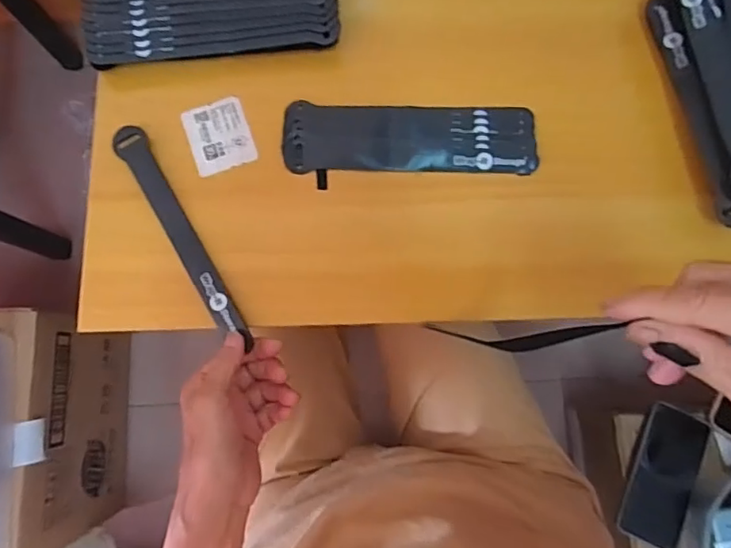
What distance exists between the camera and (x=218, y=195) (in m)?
0.435

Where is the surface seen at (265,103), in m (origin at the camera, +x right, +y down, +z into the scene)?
(-0.083, -0.141, 0.447)

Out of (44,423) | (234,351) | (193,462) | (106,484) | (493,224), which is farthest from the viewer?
(106,484)

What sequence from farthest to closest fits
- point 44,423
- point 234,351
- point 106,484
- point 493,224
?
point 106,484 > point 44,423 > point 493,224 > point 234,351

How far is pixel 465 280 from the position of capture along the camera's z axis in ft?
1.435

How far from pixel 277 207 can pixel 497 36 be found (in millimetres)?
244

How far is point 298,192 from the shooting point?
442 mm

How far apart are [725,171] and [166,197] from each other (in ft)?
1.370

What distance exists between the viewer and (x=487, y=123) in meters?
0.448

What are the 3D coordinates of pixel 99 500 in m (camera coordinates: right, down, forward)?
(-0.360, 0.302, 0.771)

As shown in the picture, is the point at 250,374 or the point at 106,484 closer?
the point at 250,374

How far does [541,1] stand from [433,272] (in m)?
0.262

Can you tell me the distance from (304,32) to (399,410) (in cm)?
34.6

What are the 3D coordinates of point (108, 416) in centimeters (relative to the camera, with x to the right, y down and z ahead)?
(-37.5, 20.4, 82.0)

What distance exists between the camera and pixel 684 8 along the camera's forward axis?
0.428 m

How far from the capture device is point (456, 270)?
1.440ft

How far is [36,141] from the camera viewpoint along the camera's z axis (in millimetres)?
918

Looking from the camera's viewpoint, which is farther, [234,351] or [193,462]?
[234,351]

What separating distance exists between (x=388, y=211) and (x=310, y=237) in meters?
0.065

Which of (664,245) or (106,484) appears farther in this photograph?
(106,484)

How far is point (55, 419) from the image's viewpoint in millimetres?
678

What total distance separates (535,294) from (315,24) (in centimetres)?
27.3

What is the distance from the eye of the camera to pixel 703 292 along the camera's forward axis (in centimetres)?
23.3
